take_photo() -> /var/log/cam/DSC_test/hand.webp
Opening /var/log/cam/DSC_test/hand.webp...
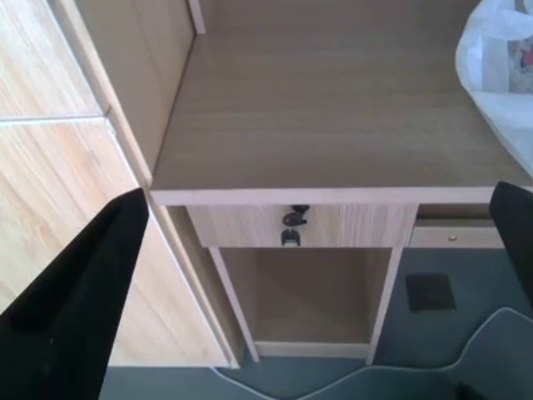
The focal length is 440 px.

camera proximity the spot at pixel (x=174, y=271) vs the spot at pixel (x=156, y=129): the spot at pixel (x=156, y=129)
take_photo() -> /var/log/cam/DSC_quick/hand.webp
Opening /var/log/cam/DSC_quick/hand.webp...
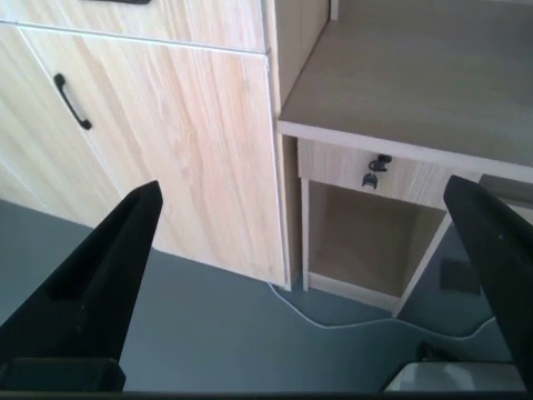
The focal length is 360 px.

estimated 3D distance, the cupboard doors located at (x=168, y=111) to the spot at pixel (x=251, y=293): 25.2 inches
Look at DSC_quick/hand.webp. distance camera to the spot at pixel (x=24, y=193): 43.7 inches
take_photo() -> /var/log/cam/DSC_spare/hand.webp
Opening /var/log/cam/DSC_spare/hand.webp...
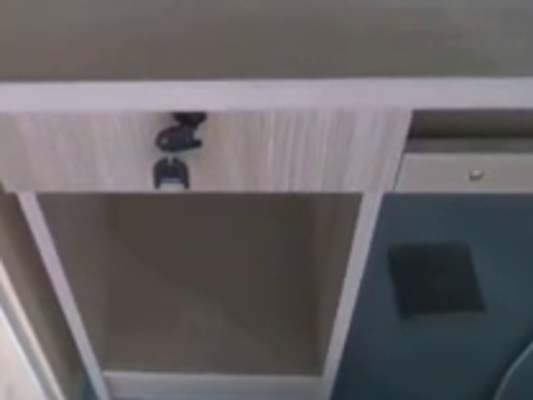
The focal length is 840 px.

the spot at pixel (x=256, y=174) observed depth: 23.5 inches
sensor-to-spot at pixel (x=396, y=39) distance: 20.5 inches
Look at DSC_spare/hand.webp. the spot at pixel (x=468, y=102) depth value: 20.5 inches
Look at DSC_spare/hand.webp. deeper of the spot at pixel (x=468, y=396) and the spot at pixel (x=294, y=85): the spot at pixel (x=468, y=396)
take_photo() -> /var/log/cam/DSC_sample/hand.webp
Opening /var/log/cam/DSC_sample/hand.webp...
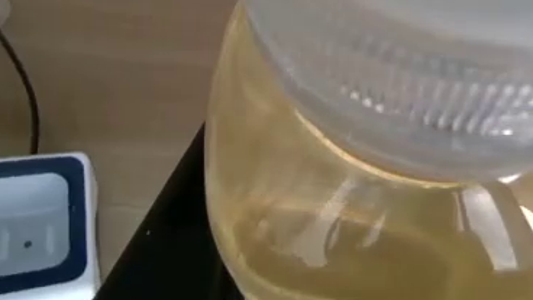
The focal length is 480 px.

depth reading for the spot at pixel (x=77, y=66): 20.1 inches
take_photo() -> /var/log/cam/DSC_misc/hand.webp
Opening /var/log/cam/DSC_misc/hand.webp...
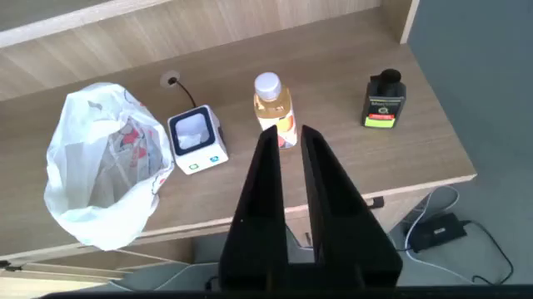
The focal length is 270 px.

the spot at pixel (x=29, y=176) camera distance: 25.9 inches
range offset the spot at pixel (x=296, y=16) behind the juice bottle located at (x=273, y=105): 8.4 inches
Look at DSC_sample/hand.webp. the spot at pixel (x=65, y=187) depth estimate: 15.7 inches
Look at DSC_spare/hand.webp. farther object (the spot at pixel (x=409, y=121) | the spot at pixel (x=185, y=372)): the spot at pixel (x=185, y=372)
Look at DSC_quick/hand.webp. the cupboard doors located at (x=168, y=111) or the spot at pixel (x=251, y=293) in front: the cupboard doors located at (x=168, y=111)
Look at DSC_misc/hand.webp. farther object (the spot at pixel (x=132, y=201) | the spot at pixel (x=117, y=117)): the spot at pixel (x=117, y=117)
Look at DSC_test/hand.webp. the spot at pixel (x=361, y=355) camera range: 38.8 inches
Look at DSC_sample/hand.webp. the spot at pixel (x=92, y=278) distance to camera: 14.9 inches
